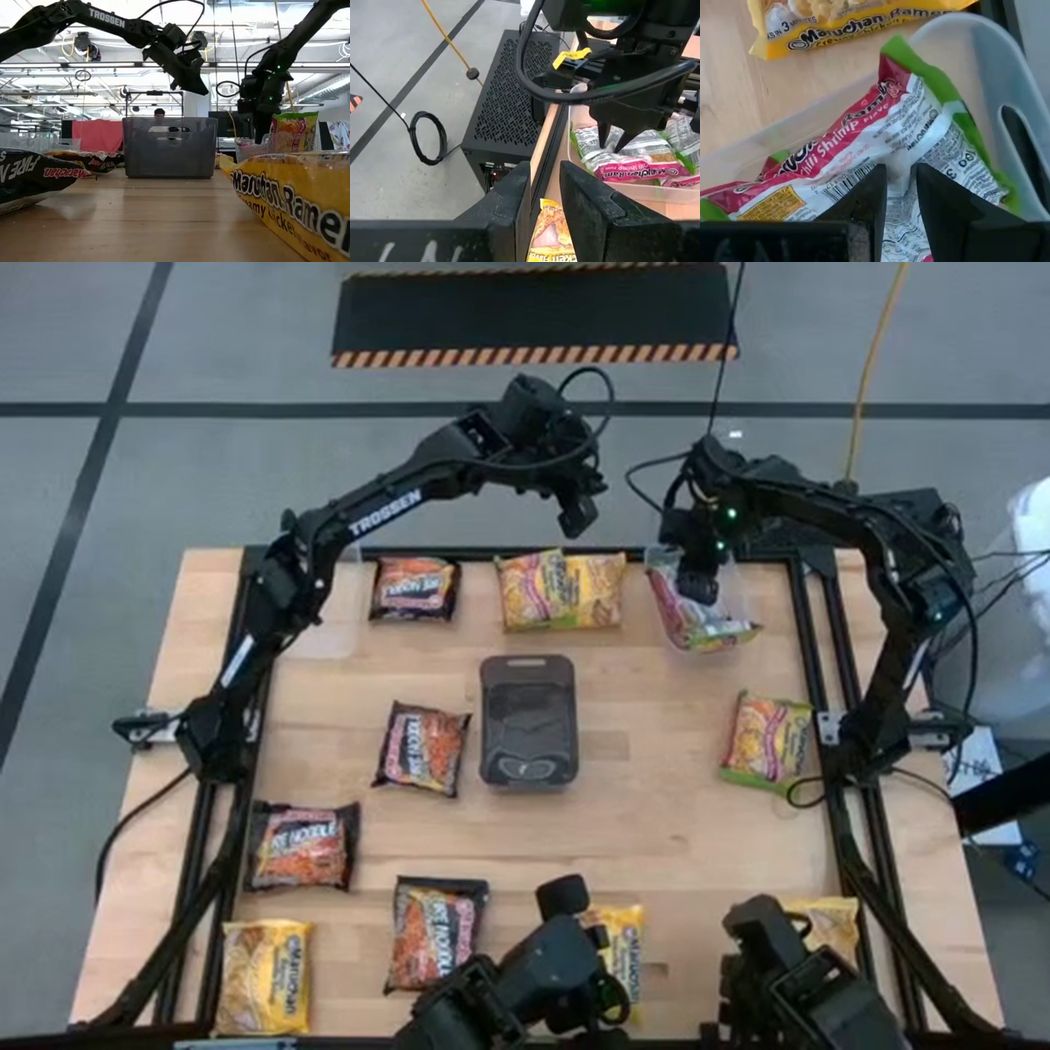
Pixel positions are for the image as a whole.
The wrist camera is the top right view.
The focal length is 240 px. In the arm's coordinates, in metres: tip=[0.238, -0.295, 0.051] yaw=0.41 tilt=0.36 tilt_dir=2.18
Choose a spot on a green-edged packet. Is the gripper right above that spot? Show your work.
Green-edged packet: at (897, 138)
Going straight down, the gripper lands at: (900, 173)
Gap right in the image ≈ -0.002 m
Gap up in the image ≈ 0.016 m
Image right, in the arm's axes = (cos(yaw), sin(yaw)) = (cos(0.41), sin(0.41)) = (0.917, 0.399)
Image up, in the arm's axes = (-sin(yaw), cos(yaw)) = (-0.399, 0.917)
Move = gap right · image right + gap up · image up = -0.002 · (0.917, 0.399) + 0.016 · (-0.399, 0.917) = (-0.008, 0.014) m
Goal = tip + move = (0.238, -0.295) + (-0.008, 0.014) = (0.230, -0.281) m
Distance to move = √((-0.008)² + 0.014²) = 0.016 m
Lined up (within 0.02 m)? 0.016 < 0.02, so yes
